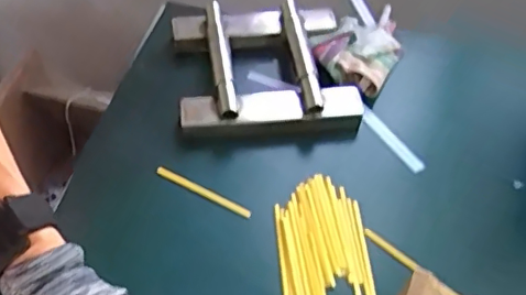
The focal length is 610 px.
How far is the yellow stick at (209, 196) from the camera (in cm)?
62.7
